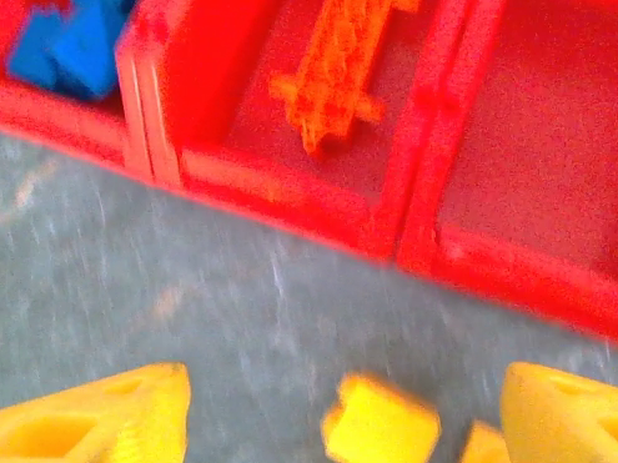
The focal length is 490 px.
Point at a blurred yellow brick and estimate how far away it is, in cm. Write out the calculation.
Location: (380, 433)
Edges: (330, 410), (429, 459)
Apparent size = sqrt((429 - 330)^2 + (459 - 410)^2) = 110 px
Real size: about 4.4 cm
Depth = focal length * real size / apparent size = 490 * 4.4 / 110 = 19.6 cm
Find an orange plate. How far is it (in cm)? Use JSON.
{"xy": [340, 33], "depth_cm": 24.7}
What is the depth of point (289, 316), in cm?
24.5
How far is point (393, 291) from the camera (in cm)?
24.1
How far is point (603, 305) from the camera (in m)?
0.188
